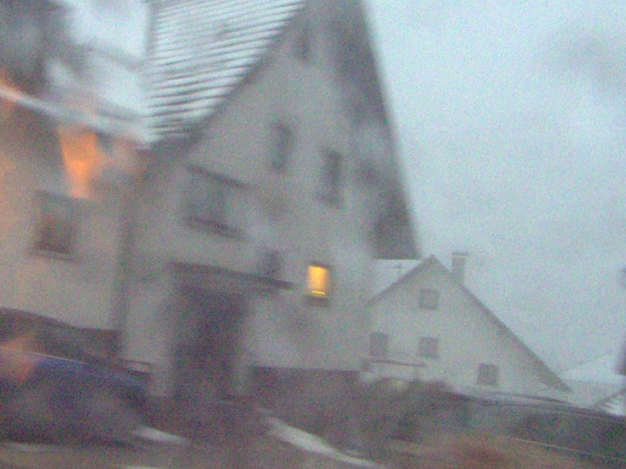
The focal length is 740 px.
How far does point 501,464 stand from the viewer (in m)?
5.82

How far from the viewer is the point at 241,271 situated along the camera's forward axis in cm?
1505

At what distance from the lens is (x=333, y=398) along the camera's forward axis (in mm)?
19859

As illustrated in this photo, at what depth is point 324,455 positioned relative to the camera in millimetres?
13208

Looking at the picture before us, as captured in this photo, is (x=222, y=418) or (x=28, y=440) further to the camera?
(x=222, y=418)

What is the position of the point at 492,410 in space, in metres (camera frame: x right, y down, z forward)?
(1.42, 1.38, 6.13)

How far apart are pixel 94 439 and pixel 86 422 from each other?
1208mm

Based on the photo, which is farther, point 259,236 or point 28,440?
point 259,236

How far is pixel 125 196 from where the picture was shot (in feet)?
44.2

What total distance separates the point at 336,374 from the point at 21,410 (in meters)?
12.5

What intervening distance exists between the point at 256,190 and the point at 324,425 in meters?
7.02

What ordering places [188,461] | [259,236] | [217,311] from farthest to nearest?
[259,236], [217,311], [188,461]

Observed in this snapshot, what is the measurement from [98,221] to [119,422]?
4.29 m

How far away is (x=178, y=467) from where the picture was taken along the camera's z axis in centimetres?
866

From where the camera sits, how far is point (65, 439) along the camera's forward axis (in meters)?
9.41

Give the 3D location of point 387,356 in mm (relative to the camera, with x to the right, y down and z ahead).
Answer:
(4008, 6536, 41439)

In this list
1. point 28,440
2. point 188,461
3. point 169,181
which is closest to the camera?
point 28,440

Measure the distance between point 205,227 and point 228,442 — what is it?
155 inches

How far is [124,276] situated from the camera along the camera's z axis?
1327cm

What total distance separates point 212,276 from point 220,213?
67.7 inches

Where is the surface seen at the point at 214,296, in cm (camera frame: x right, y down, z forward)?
(-195, 117, 1447)

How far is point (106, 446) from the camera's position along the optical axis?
9.29 meters

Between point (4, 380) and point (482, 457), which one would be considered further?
point (4, 380)
